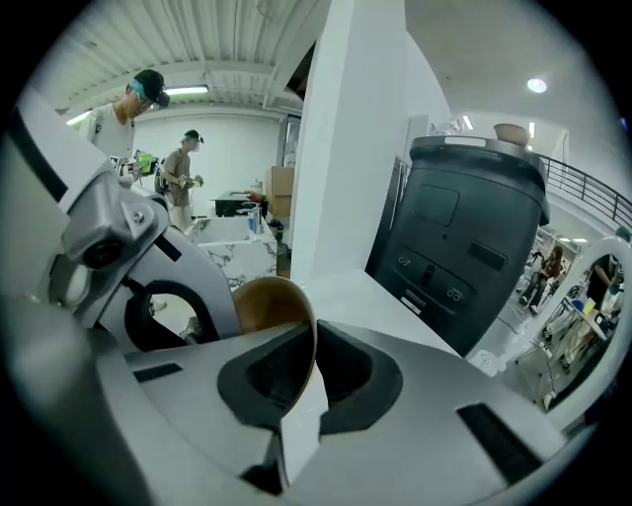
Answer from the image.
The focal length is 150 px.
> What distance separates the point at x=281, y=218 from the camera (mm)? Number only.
1482
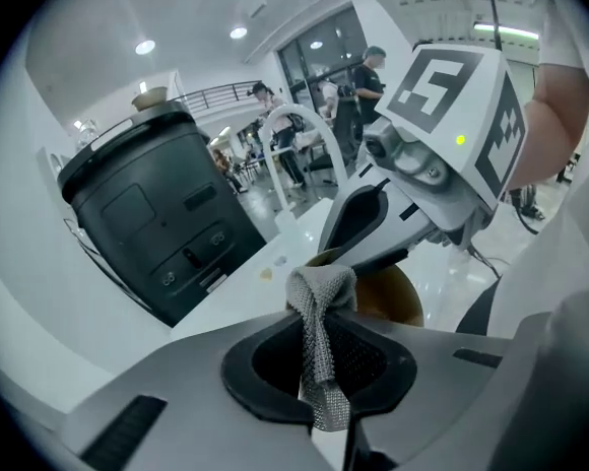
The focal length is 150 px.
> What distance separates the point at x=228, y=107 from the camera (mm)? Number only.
4018
